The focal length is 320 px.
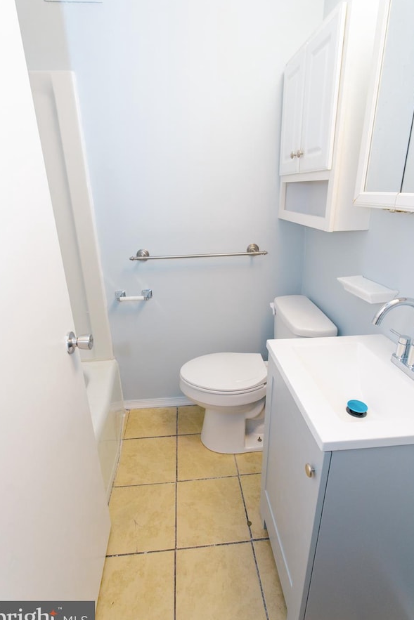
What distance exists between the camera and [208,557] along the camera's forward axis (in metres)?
1.29

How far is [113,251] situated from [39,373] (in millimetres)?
1107

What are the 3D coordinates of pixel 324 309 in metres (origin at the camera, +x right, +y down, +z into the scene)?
(0.59, -0.01, 1.61)

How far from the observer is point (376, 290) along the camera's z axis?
1078 millimetres

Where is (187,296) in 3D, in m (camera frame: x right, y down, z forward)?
(-0.11, -0.08, 1.87)

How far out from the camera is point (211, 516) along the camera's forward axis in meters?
1.44

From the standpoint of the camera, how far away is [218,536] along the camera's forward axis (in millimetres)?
1358

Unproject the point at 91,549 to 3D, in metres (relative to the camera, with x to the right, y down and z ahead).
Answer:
(-0.38, 0.79, 1.09)

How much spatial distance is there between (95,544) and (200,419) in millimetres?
953

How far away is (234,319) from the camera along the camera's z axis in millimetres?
1947

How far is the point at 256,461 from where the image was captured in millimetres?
1705

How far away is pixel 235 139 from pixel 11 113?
3.89 feet

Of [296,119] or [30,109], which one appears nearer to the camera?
[30,109]

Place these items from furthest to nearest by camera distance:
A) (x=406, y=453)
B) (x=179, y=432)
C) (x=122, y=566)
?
1. (x=179, y=432)
2. (x=122, y=566)
3. (x=406, y=453)

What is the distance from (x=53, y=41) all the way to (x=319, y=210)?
4.63ft

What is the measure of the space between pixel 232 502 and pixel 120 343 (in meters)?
1.03

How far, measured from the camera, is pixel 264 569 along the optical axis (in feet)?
4.10

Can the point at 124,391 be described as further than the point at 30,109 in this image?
Yes

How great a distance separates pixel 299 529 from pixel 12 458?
759mm

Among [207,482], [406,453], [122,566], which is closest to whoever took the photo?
[406,453]

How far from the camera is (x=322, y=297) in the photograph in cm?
162

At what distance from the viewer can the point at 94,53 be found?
143cm

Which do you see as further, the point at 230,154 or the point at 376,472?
the point at 230,154
